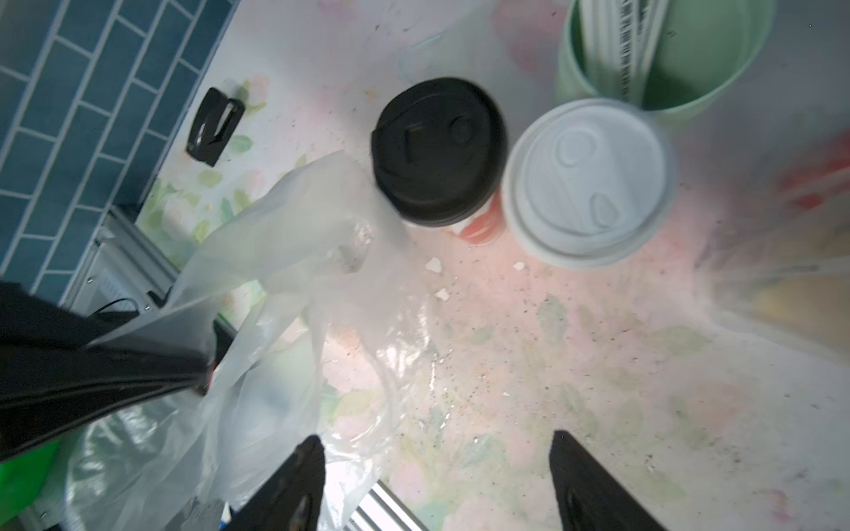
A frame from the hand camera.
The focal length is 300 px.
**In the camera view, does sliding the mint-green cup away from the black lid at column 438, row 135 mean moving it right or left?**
Right

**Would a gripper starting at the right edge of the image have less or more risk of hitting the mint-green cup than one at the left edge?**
More

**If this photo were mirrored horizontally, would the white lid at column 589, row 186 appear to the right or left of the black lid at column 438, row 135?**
Left

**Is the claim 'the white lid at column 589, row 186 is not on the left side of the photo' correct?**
Yes

